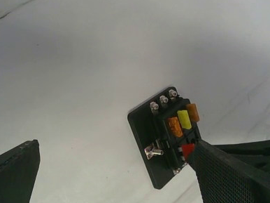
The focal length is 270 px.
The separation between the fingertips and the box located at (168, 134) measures 12.2 cm.
